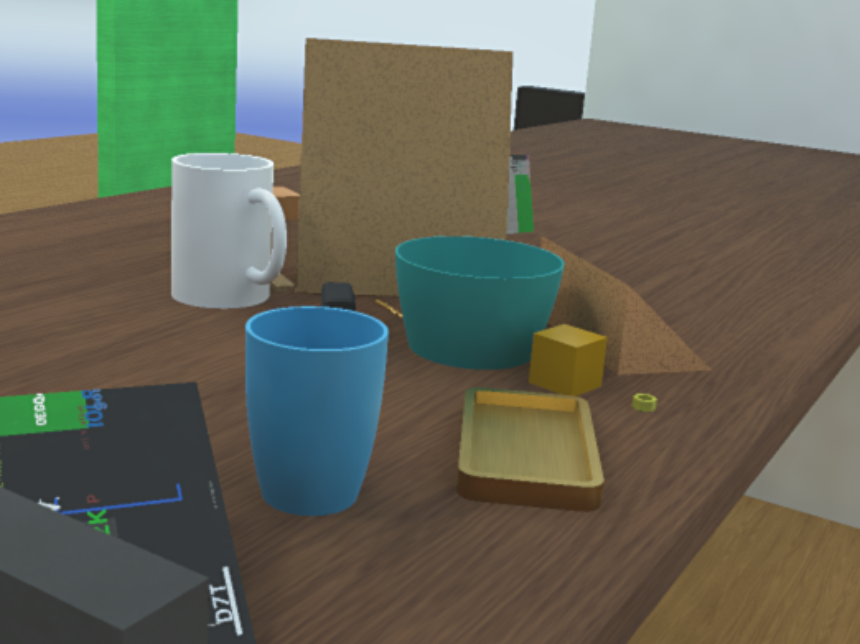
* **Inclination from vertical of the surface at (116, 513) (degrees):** 61
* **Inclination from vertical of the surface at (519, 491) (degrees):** 0
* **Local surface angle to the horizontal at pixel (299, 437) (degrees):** 84
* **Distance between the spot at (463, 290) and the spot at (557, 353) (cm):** 7
